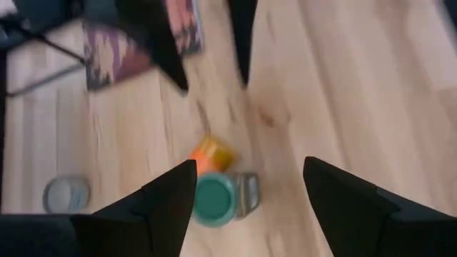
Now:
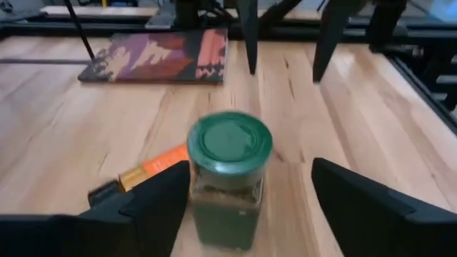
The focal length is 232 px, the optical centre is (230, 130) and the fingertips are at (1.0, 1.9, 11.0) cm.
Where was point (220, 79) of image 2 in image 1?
[198, 46]
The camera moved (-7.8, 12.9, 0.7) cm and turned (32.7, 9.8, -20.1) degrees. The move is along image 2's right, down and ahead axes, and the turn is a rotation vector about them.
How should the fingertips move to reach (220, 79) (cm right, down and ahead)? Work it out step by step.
Match in image 1: (198, 46)
Lens distortion: small
With the camera's turn undone = (198, 46) rotated by (-32.7, -9.8, 20.1) degrees = (166, 167)
Parallax in y = 167 - 79 = 88 px
Pixels from centre = 167 - 130 = 37 px
Depth = (focal length · move down - pixels from centre · move ahead) / parallax = (232 · 12.9 - 37 · 0.7) / 88 = (2992.8 - 25.9) / 88 = 2966.9 / 88 = 33.7 cm
Right of the camera = (x - centre x) · depth / focal length = (220 - 230) · 33.7 / 232 = -1.5 cm
Down from the camera = (y - centre y) · depth / focal length = (79 - 130) · 33.7 / 232 = -7.4 cm
Offset = (right, down, depth) - fingertips = (-1.5, -7.4, 33.7) - (1.0, 1.9, 11.0) = (-2.5, -9.3, 22.7) cm
Between the fingers? no
